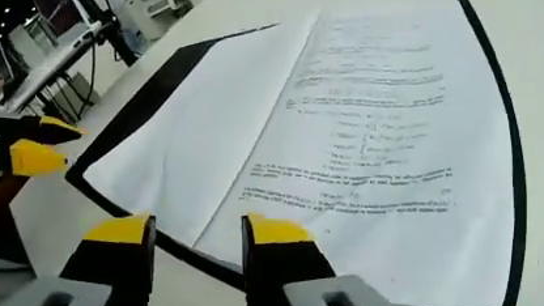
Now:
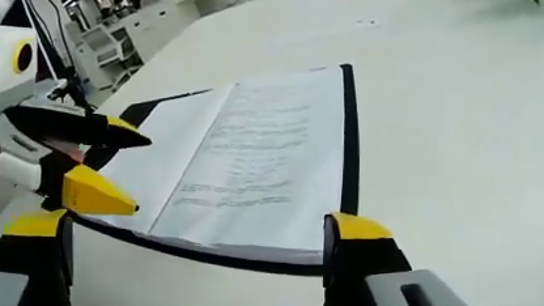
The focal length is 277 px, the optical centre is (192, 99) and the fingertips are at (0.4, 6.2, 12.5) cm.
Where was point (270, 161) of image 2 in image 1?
[398, 129]
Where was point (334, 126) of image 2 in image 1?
[478, 77]
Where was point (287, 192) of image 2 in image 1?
[441, 194]
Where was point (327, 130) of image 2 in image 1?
[473, 83]
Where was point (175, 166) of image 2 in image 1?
[244, 131]
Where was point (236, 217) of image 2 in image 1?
[357, 236]
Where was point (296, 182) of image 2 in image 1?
[453, 173]
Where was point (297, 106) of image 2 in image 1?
[416, 45]
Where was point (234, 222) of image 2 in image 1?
[356, 245]
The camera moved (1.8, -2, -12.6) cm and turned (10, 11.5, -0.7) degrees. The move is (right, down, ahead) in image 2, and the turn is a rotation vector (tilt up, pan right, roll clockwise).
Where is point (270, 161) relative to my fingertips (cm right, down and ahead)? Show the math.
Match in image 1: (398, 129)
Lens distortion: too large to triangulate
Depth by eye ~ 28.1 cm
Right of the camera ~ 8.2 cm
Down from the camera ~ 6.6 cm
Offset = (right, down, depth) - fingertips = (8.2, 6.6, 28.1) - (0.4, 6.2, 12.5) = (7.8, 0.4, 15.6) cm
Between the fingers? no
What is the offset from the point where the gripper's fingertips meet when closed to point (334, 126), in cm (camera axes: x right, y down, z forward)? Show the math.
Match in image 1: (478, 77)
Lens distortion: too large to triangulate
Depth by eye ~ 27.9 cm
Right of the camera ~ 15.8 cm
Down from the camera ~ 3.0 cm
Offset = (right, down, depth) - fingertips = (15.8, 3.0, 27.9) - (0.4, 6.2, 12.5) = (15.4, -3.2, 15.4) cm
Between the fingers? no
